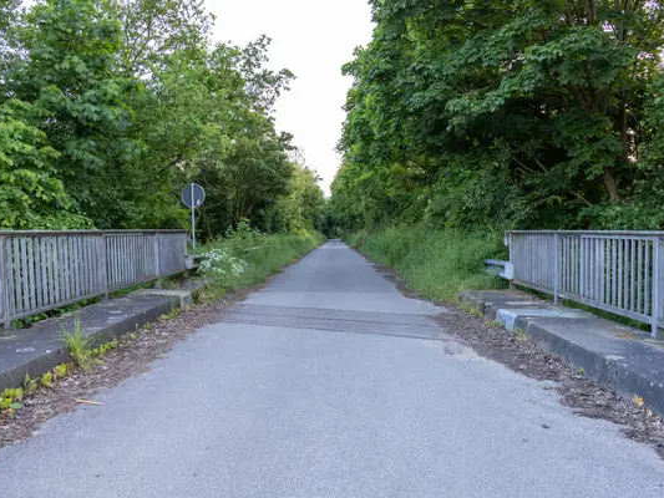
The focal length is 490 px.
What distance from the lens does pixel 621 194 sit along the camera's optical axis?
1150 cm

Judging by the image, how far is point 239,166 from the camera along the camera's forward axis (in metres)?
25.5

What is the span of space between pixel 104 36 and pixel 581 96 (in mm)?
10530

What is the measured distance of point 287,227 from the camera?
39503 millimetres

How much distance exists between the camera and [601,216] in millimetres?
10335

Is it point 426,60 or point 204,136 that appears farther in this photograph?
point 204,136

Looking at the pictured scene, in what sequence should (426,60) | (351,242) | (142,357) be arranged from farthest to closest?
1. (351,242)
2. (426,60)
3. (142,357)

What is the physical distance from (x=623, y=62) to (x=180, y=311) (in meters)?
9.40

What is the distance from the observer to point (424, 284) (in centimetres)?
1220

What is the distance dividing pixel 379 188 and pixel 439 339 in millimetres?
18657

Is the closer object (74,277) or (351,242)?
(74,277)

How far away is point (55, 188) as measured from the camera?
28.9ft

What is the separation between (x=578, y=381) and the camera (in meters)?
4.80

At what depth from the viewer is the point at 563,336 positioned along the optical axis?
5.57 m

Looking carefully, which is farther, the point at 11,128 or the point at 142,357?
the point at 11,128

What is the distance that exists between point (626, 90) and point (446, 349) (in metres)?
9.09

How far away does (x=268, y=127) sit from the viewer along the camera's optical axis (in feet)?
88.2

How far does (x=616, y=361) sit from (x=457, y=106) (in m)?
6.89

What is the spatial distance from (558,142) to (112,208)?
10.6 metres

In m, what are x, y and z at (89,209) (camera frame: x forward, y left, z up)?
(10.83, 5.31, 0.86)

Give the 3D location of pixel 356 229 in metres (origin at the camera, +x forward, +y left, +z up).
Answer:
(61.49, -3.14, 2.42)

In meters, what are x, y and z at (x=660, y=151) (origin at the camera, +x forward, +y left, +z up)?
(9.26, -6.28, 1.87)

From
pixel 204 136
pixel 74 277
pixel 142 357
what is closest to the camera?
pixel 142 357
